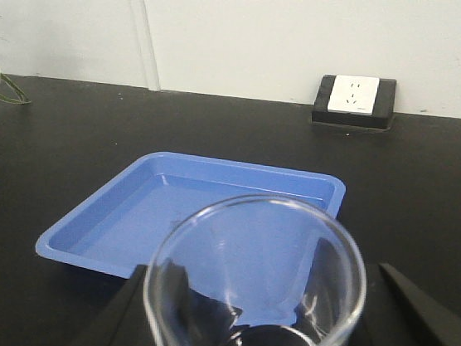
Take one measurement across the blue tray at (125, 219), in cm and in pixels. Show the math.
Physical size ≈ 34.1 cm
Opposite edges: (35, 246), (293, 170)
Size in pixels = √((293 − 35)² + (246 − 170)²) = 269 px
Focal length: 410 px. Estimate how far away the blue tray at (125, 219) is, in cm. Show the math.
Depth = focal length × physical size / size in pixels = 410 × 34.1 / 269 = 52.0 cm
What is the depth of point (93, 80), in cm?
109.5
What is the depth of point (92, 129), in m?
0.837
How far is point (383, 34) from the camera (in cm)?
77.2
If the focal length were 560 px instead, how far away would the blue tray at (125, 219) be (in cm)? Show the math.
Depth = focal length × physical size / size in pixels = 560 × 34.1 / 269 = 71.0 cm
